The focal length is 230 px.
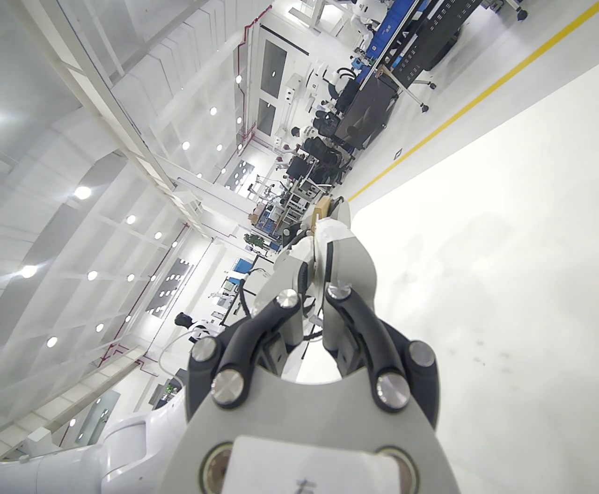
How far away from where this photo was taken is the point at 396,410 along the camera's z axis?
5.9cm

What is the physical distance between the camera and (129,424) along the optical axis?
345 millimetres

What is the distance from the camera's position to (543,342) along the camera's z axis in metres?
0.185

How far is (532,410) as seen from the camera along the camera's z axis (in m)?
0.166

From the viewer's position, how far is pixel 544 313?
194mm

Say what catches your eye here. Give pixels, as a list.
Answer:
- padlock (323, 206)
- key (323, 261)

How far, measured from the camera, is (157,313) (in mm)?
6594
